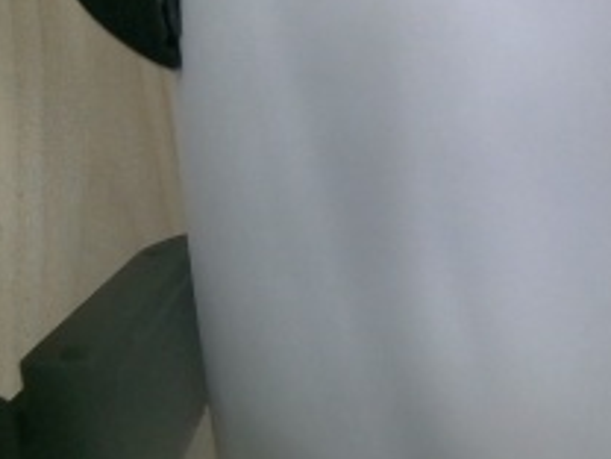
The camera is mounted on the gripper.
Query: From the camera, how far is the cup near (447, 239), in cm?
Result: Somewhere near 5.8 cm.
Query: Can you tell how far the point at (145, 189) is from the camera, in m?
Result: Around 0.146 m.
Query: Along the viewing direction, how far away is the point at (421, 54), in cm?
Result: It's 5.7 cm away.
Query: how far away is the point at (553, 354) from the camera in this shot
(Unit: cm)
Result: Maybe 5.8 cm.
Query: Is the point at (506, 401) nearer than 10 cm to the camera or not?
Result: Yes.
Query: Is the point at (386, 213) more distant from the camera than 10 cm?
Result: No.
